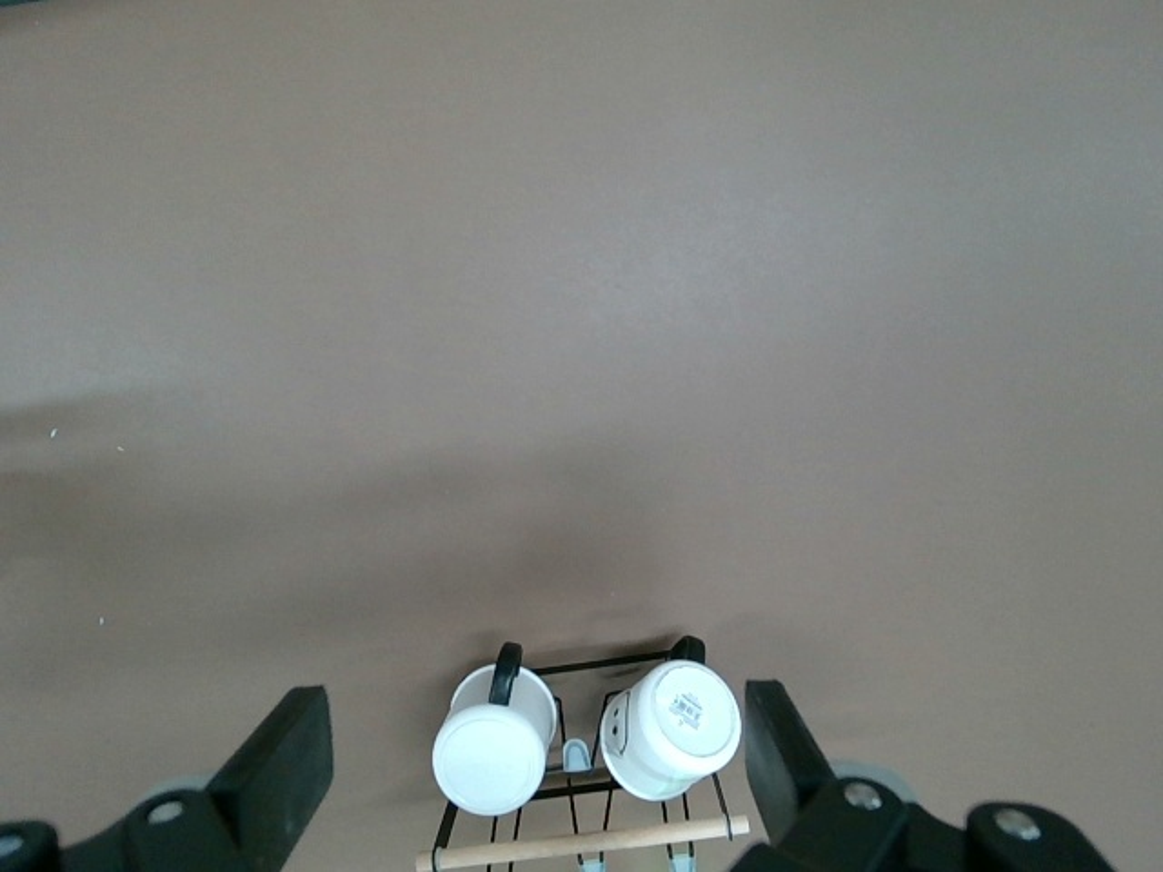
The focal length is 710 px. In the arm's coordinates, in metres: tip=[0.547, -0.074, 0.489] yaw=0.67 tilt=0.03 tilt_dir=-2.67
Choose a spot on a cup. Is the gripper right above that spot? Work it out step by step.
Cup: pixel (491, 749)
Where the gripper would land: (582, 445)
Offset right in the picture ≈ -0.067 m
Offset up in the picture ≈ -0.211 m
Picture right, in the arm's axes = (cos(yaw), sin(yaw)) = (cos(0.67), sin(0.67)) = (0.784, 0.621)
Picture up, in the arm's axes = (-sin(yaw), cos(yaw)) = (-0.621, 0.784)
Move = offset right × picture right + offset up × picture up = -0.067 × (0.784, 0.621) + (-0.211) × (-0.621, 0.784) = (0.079, -0.207) m
Target = tip + move = (0.547, -0.074) + (0.079, -0.207) = (0.626, -0.281) m
Distance to move = √(0.079² + (-0.207)²) = 0.222 m
Lined up (within 0.02 m)? 0.222 ≥ 0.02, so no
